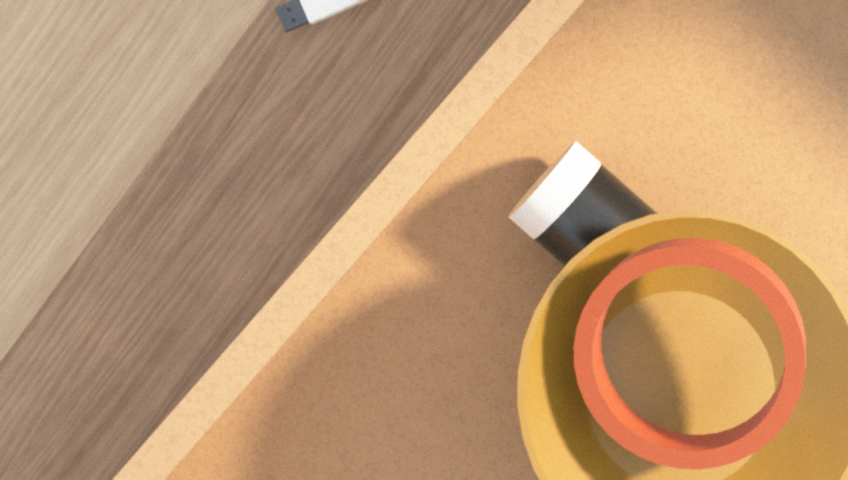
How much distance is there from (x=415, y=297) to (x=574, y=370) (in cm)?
9.7

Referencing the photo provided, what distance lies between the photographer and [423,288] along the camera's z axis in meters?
0.640

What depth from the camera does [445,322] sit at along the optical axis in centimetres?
64.0

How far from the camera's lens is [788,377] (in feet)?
1.749

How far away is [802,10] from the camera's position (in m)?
0.635

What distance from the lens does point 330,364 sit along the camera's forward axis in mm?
641

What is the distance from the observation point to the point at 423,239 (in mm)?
639

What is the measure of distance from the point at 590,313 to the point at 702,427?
8.1 cm

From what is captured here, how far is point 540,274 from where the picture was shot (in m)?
0.639

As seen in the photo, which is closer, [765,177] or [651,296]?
[651,296]

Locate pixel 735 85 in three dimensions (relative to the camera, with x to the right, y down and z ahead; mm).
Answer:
(146, -72, 636)

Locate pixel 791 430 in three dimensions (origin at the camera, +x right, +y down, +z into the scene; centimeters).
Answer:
(15.8, 8.2, 58.7)

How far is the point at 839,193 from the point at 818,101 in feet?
0.145

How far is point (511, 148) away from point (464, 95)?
17.0cm

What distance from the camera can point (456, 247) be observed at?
639 mm

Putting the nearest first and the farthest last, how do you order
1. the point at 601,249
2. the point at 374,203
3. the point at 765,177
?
the point at 374,203 → the point at 601,249 → the point at 765,177

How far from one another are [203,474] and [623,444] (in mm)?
207

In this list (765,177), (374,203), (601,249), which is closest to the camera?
(374,203)

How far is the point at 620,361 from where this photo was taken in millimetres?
583

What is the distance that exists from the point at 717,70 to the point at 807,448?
179 mm

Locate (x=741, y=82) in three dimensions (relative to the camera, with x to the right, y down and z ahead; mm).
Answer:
(148, -74, 636)

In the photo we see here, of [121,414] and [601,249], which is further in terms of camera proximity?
[121,414]
